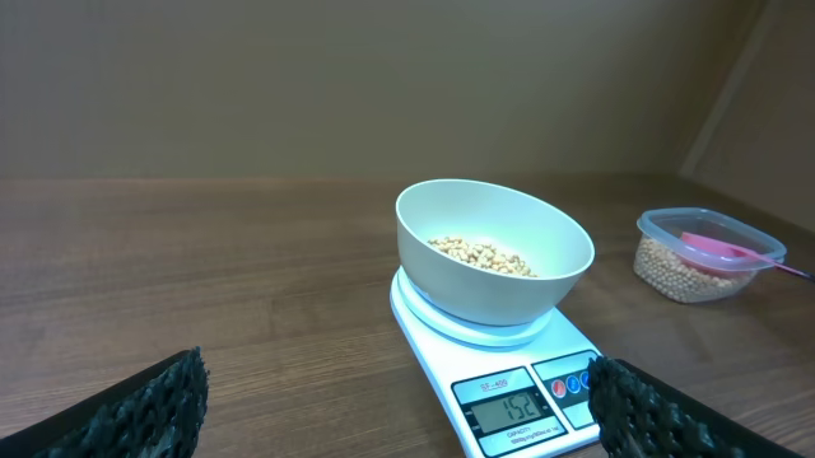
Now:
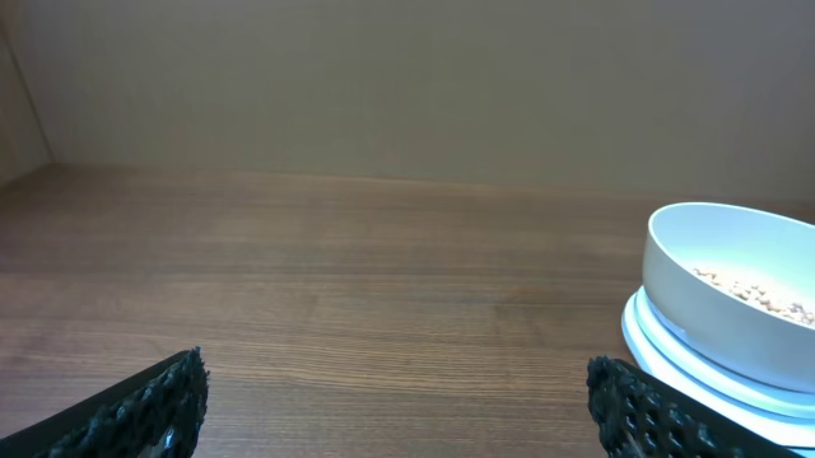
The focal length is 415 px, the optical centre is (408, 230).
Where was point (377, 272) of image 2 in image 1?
[133, 286]
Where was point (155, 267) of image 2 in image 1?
out of view
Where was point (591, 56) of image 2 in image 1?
[355, 47]
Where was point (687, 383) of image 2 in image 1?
[435, 337]
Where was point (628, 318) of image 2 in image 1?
[393, 290]
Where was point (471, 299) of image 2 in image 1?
[246, 298]
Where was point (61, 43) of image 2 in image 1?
out of view
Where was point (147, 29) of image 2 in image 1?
out of view
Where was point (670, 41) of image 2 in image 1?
[421, 36]
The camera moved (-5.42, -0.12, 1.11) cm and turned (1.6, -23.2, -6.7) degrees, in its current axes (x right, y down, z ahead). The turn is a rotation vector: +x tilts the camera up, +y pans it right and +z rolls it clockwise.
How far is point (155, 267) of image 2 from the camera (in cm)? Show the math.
Match in image 1: out of view, so can't triangulate
Depth ≈ 40.0 cm
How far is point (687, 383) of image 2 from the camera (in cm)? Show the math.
Match in image 1: (435, 337)
Lens distortion: small
Corrected for the turn = (435, 337) rotated by (-1.6, 23.2, 6.7) degrees = (603, 376)
Shift in x = 603 - 687 = -84 px
Pixels from centre = 603 - 408 = 195 px
Depth = (focal length × move right - pixels from centre × move ahead) / shift = (415 × (-5.42) - 195 × 1.11) / (-84) = (-2249.3 - 216.45) / (-84) = -2465.75 / (-84) = 29.4 cm
